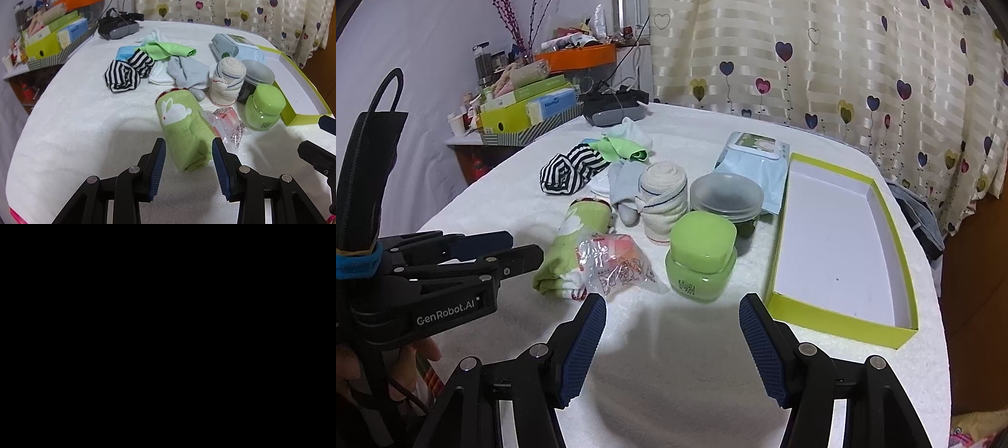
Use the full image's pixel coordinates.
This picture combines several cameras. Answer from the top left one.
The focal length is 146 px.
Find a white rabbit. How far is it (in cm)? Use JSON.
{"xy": [176, 113], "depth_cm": 18.3}
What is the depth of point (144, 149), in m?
0.173
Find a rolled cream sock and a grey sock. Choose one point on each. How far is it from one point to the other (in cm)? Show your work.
Rolled cream sock: pixel (227, 80), depth ≈ 19.7 cm
Grey sock: pixel (188, 73), depth ≈ 22.3 cm
Gap across the image ≈ 5.6 cm
Depth gap = 22.3 − 19.7 = 2.6 cm
Straight-line distance = √(gap across the image² + depth gap²) = √(5.6² + 2.6²) = 6.2 cm
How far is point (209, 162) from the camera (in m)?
0.161
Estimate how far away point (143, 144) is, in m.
0.178
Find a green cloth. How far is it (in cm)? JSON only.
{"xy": [169, 50], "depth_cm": 24.6}
